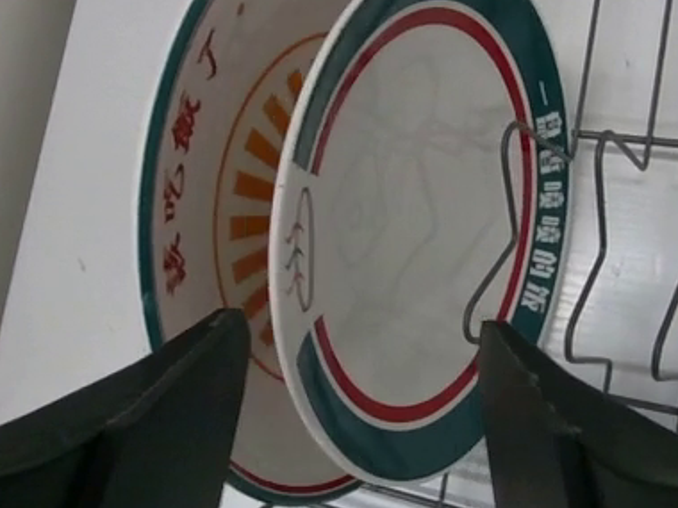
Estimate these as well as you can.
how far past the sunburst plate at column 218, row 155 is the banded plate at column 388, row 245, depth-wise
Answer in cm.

3.9

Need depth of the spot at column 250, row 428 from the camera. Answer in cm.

20.0

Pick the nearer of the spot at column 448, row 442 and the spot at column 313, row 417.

spot at column 313, row 417

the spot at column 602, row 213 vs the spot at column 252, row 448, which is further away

spot at column 602, row 213

